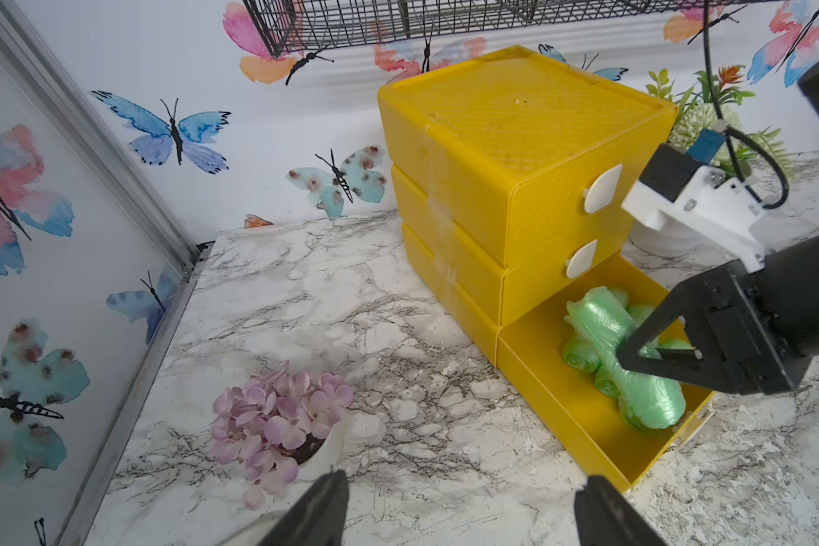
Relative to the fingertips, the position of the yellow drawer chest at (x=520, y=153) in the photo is higher.
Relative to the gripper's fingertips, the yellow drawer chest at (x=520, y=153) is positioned 4.6 centimetres right, 5.8 centimetres up and 20.4 centimetres forward.
